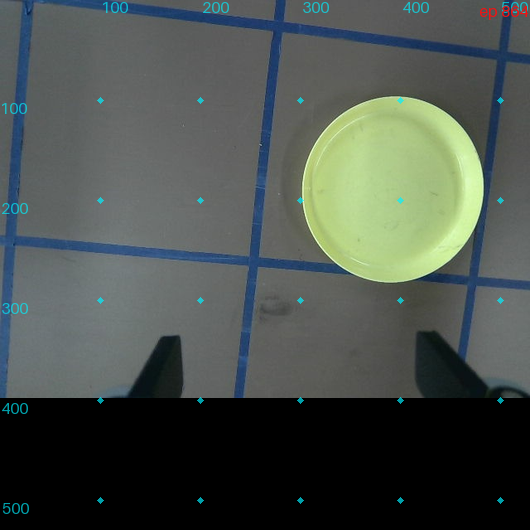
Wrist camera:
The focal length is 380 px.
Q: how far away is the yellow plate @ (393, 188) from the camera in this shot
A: around 0.39m
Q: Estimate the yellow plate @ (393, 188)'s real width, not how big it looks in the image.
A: around 0.19m
